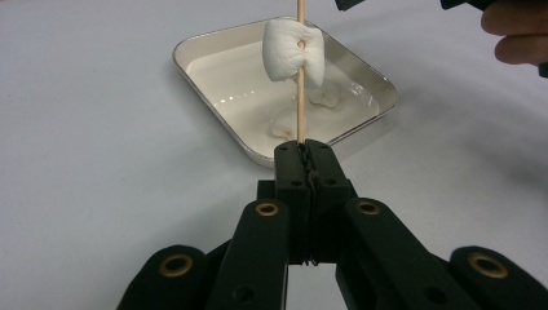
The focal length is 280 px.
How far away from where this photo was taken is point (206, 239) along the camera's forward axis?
6.23 inches

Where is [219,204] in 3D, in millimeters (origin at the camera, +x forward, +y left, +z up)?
(172, 34, -30)

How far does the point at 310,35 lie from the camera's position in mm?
136

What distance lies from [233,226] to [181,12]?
0.249 metres

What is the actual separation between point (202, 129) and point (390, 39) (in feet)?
0.845

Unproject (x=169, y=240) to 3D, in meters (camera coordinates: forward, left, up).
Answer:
(0.155, 0.058, -0.047)

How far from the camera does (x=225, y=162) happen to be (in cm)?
19.2

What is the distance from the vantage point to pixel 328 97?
0.246 meters

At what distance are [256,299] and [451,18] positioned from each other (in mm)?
484

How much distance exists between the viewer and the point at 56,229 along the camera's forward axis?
150 mm

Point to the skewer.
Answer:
(300,97)

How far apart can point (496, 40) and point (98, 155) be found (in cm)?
47.8

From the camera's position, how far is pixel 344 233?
0.241 ft

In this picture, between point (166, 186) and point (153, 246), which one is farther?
point (166, 186)

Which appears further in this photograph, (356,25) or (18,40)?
(356,25)

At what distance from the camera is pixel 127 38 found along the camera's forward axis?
0.259 metres

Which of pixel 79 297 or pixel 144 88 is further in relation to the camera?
pixel 144 88

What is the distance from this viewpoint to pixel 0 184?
0.524 ft
